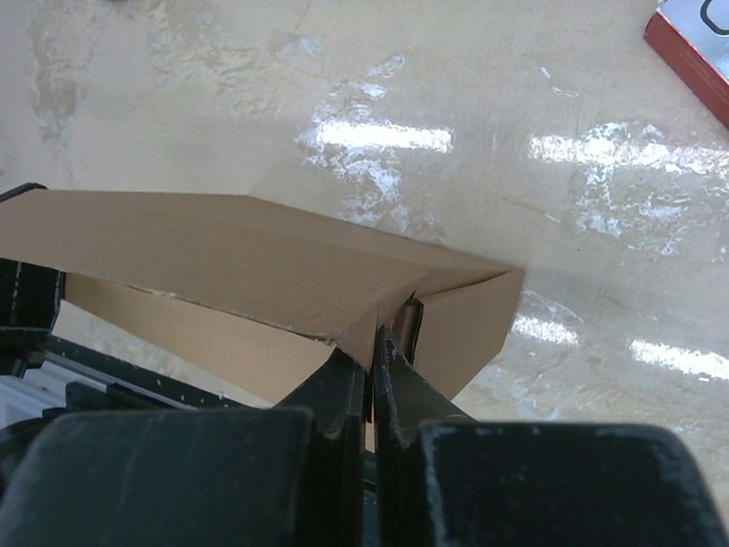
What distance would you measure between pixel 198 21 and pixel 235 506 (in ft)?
1.60

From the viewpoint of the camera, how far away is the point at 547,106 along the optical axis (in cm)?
30.6

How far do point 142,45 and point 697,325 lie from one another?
54.1 cm

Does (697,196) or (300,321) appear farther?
(697,196)

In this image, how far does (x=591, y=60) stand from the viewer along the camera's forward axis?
29.1cm

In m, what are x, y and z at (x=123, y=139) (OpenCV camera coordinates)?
(-0.270, -0.152, 0.479)

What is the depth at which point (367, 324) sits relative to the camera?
0.399 feet

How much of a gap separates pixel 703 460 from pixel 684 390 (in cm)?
5.0

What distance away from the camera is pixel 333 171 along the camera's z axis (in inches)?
15.00

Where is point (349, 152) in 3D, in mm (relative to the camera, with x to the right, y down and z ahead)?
(-20, -107, 372)

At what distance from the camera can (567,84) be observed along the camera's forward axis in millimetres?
299

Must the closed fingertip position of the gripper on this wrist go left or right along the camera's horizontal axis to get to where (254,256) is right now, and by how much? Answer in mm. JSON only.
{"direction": "left", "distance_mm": 39}

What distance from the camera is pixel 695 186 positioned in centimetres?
27.9

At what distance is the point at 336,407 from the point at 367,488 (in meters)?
0.04

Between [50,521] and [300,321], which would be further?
[300,321]

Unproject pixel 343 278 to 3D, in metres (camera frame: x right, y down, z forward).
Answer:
(-0.010, -0.001, 0.143)

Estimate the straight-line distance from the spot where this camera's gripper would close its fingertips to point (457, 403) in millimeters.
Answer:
243

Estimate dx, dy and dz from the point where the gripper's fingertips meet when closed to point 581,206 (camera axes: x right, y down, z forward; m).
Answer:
(0.145, -0.069, 0.158)

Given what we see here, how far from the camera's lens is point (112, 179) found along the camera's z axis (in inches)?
19.50

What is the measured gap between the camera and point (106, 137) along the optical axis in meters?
0.49

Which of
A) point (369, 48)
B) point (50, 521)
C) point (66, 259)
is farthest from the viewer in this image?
point (369, 48)

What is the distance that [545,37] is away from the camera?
0.983 ft

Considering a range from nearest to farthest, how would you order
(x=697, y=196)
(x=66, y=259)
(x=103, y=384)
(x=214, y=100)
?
(x=66, y=259) < (x=697, y=196) < (x=214, y=100) < (x=103, y=384)

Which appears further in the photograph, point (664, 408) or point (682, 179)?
point (664, 408)

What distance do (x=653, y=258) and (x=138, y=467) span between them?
33.3 cm

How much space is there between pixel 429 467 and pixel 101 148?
1.894ft

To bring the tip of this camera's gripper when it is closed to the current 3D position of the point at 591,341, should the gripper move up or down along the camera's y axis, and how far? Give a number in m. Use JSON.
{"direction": "down", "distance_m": 0.026}
